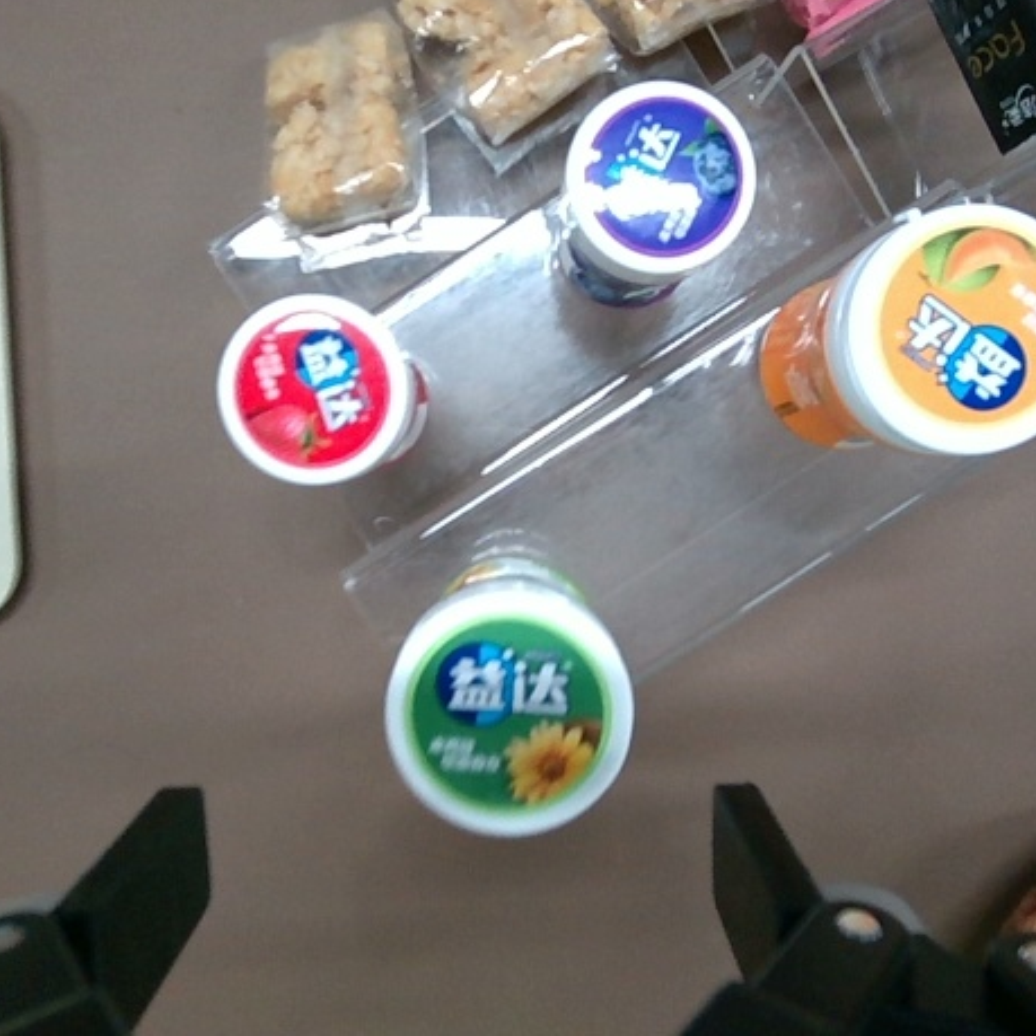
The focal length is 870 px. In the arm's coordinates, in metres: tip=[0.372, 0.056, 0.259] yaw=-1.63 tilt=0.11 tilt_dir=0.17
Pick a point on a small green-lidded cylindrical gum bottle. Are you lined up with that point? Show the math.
Small green-lidded cylindrical gum bottle: pixel (508, 709)
Where the gripper would land: (482, 737)
Error right in the image ~ 0.006 m
Error up in the image ~ 0.006 m
Image right, in the arm's axes = (cos(yaw), sin(yaw)) = (cos(-1.63), sin(-1.63)) = (-0.059, -0.998)
Image up, in the arm's axes = (-sin(yaw), cos(yaw)) = (0.998, -0.059)
Move = error right * image right + error up * image up = 0.006 * (-0.059, -0.998) + 0.006 * (0.998, -0.059) = (0.006, -0.006) m
Goal = tip + move = (0.372, 0.056) + (0.006, -0.006) = (0.378, 0.050) m
Length of the move = sqrt(0.006**2 + (-0.006)**2) = 0.008 m
Lined up (within 0.02 m)? 0.008 < 0.02, so yes
